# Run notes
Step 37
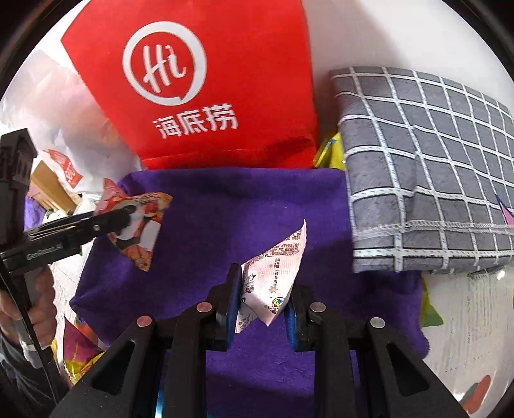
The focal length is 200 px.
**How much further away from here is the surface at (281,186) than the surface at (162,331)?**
11.8 centimeters

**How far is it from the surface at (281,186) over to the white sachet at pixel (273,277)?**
10.6 centimeters

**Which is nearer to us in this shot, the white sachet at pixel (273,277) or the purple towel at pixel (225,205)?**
The white sachet

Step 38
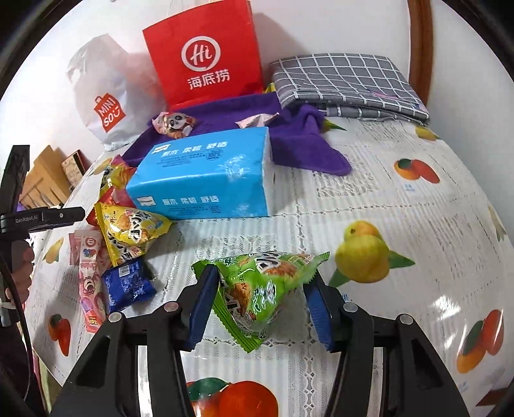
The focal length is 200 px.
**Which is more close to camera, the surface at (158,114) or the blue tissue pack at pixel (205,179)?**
The blue tissue pack at pixel (205,179)

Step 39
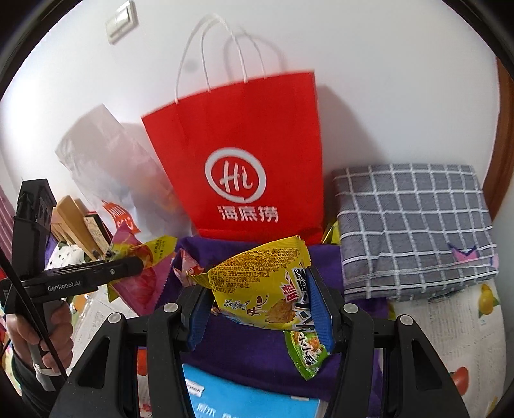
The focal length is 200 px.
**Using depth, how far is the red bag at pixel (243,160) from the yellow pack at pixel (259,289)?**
17.4 centimeters

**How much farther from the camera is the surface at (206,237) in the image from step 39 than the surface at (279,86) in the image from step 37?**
23.7 centimeters

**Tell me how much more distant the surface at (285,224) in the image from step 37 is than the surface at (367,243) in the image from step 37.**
6.3 centimeters

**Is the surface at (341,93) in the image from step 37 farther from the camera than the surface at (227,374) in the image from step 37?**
Yes

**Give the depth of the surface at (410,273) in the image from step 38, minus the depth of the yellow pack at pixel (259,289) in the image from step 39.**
3.9 centimeters

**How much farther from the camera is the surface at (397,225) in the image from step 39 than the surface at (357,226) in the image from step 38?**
7.7 centimeters

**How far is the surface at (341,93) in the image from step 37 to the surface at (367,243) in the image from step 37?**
15.6 centimeters

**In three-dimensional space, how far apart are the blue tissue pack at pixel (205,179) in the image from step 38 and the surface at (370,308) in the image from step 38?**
17.2 centimeters

